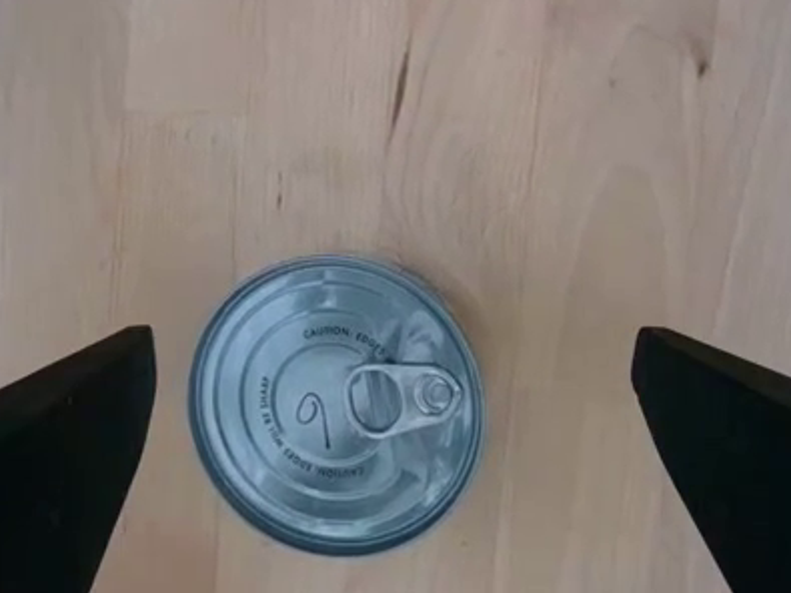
What's the grasp width for the silver tuna can? Use cm. 8.1
